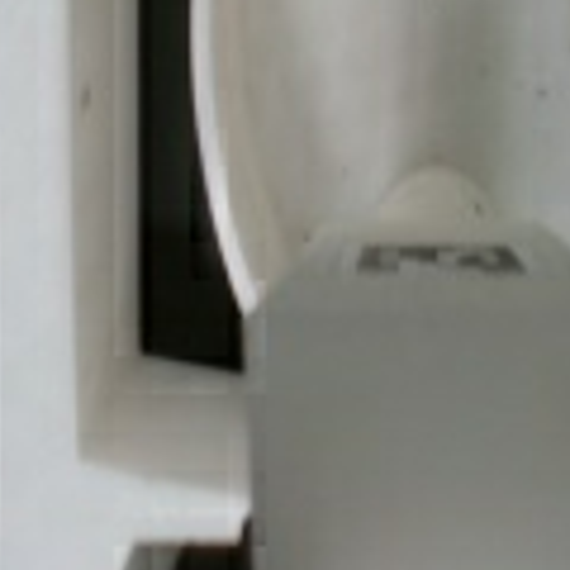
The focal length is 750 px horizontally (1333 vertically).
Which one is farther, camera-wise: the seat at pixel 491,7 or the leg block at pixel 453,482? The seat, it's more distant.
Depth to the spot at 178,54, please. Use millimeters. 166 mm.
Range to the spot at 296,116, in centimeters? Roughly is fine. Close to 15 cm.
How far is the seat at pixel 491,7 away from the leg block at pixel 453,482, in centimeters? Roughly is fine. I get 9 cm.
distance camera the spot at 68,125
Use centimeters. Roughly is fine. Looks like 14 cm.
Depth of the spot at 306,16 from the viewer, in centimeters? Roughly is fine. That's 15 cm.
